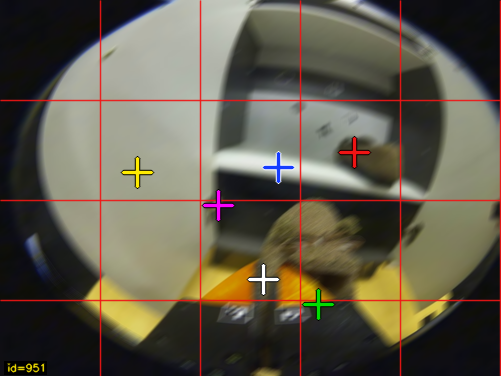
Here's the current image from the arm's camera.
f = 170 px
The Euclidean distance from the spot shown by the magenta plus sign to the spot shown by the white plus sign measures 9in.
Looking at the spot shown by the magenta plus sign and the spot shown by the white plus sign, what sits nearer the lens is the spot shown by the white plus sign.
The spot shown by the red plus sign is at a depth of 12in.
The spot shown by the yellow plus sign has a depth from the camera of 5in.
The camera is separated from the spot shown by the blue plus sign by 11in.
